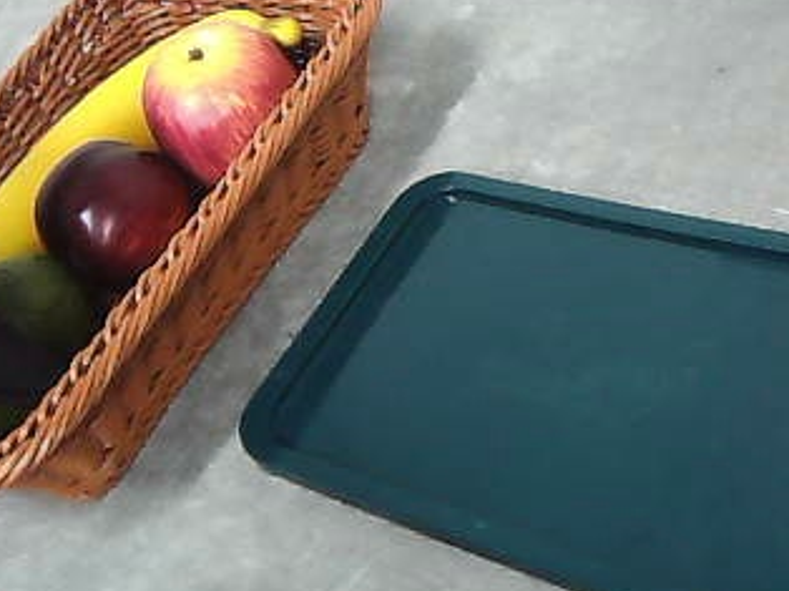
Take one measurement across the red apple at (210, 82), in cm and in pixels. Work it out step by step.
Physical size ≈ 6.8 cm
Endpoints: (159, 150), (254, 26)
Apparent size = √((254 - 159)² + (150 - 26)²) = 156 px
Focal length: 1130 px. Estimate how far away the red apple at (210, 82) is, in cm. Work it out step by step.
Distance from the camera = focal length × physical size / apparent size = 1130 × 6.8 / 156 = 49.3 cm
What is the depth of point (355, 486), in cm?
42.9
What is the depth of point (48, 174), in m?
0.510
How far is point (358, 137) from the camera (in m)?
0.536
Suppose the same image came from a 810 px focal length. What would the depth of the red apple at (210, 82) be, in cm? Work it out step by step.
Distance from the camera = focal length × physical size / apparent size = 810 × 6.8 / 156 = 35.3 cm
